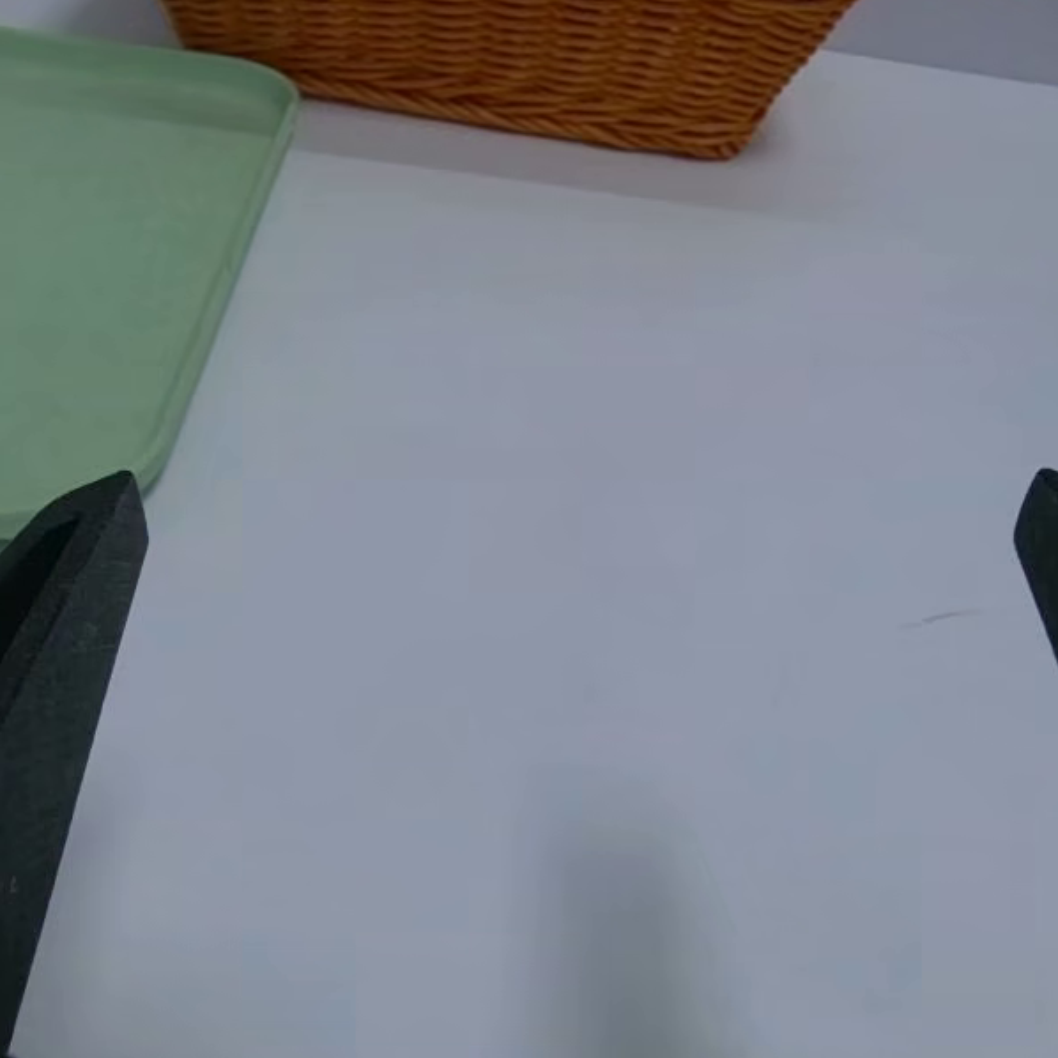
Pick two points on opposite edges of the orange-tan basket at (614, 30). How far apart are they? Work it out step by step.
True size ≈ 24.1 cm
Edge pixels: (179, 35), (827, 35)
Size in pixels = 827 - 179 = 648 px
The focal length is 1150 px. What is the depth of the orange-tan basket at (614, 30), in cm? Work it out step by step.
Distance from the camera = focal length · true size / size in pixels = 1150 · 24.1 / 648 = 42.8 cm
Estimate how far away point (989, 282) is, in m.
0.413
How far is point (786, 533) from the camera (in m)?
0.292
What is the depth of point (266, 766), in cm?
22.1
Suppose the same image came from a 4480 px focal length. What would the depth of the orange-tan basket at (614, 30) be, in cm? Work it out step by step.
Distance from the camera = focal length · true size / size in pixels = 4480 · 24.1 / 648 = 166.6 cm
